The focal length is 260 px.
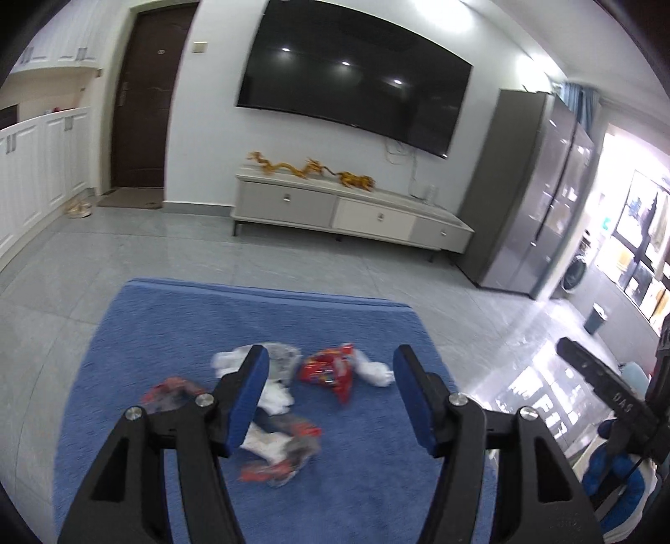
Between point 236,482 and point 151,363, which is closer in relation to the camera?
point 236,482

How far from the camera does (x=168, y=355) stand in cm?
29.5

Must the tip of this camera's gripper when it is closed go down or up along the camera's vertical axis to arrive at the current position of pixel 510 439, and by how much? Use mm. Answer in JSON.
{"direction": "down", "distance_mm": 17}

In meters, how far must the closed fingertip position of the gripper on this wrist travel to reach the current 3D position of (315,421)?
0.209

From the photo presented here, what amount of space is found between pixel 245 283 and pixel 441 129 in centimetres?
172.8

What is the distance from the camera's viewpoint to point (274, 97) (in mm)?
1264

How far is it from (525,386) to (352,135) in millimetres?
1923

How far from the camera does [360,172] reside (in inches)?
68.22

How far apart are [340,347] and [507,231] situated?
1.818 metres

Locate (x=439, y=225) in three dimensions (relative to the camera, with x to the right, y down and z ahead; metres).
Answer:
(0.831, -0.437, 1.802)

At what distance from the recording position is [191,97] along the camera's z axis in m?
1.178

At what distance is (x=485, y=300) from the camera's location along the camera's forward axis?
5.788ft

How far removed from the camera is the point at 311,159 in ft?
5.278

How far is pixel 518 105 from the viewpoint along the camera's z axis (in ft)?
4.105

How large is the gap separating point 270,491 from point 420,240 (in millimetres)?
1896

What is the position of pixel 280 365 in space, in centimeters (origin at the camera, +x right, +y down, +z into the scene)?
(-6.3, 10.5, 30.9)

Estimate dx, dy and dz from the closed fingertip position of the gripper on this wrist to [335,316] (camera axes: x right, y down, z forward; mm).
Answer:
(9, 26, 325)

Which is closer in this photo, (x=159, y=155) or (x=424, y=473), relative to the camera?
(x=424, y=473)

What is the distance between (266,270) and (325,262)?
1.279 feet

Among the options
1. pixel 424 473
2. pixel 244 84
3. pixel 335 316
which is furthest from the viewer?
pixel 244 84

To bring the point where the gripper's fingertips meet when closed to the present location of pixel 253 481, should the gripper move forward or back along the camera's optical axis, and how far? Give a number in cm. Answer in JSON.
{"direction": "forward", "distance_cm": 7.3}

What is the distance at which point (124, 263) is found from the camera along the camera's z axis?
1.053 metres

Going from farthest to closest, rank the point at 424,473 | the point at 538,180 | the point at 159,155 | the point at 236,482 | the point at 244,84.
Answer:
the point at 159,155
the point at 538,180
the point at 244,84
the point at 424,473
the point at 236,482

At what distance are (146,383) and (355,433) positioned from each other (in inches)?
10.90

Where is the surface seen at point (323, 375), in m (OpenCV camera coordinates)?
(-0.010, 0.125, 0.329)

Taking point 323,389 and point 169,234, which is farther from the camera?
point 169,234

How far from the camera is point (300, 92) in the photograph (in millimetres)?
1277
